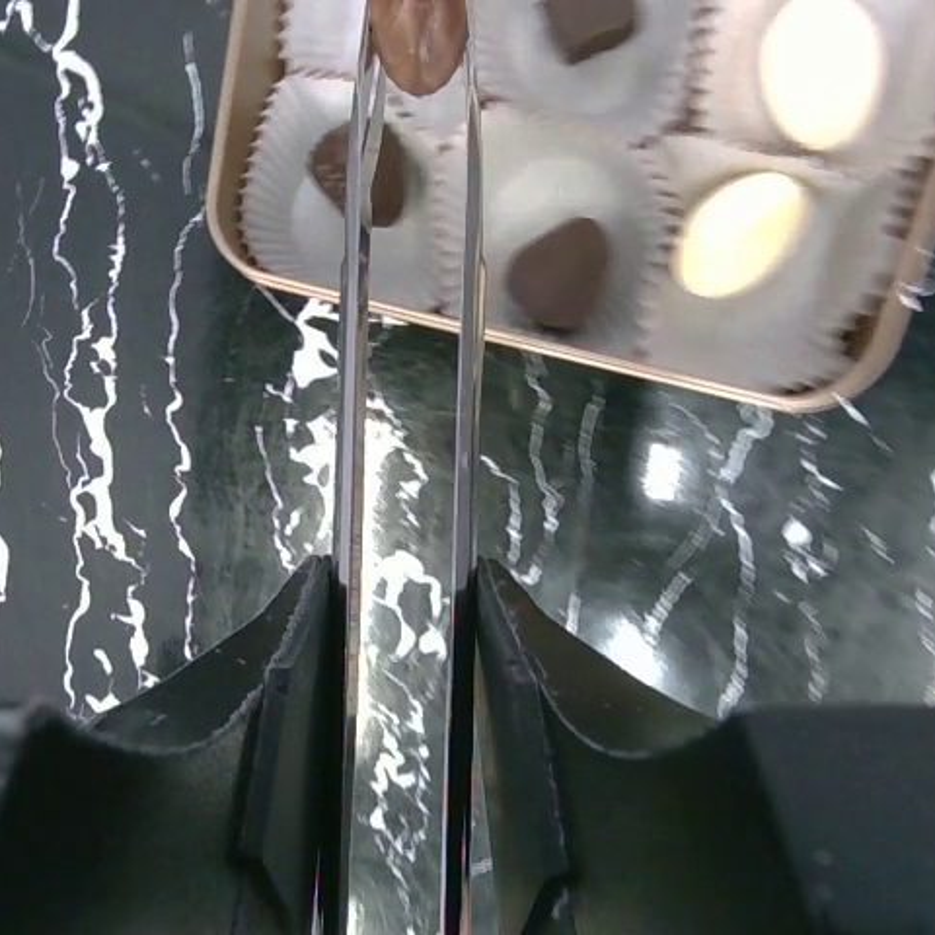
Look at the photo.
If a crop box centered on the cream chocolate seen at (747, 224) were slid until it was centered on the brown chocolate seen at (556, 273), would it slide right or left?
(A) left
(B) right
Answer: A
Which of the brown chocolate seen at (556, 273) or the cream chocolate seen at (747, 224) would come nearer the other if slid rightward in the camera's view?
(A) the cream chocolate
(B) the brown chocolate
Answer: B
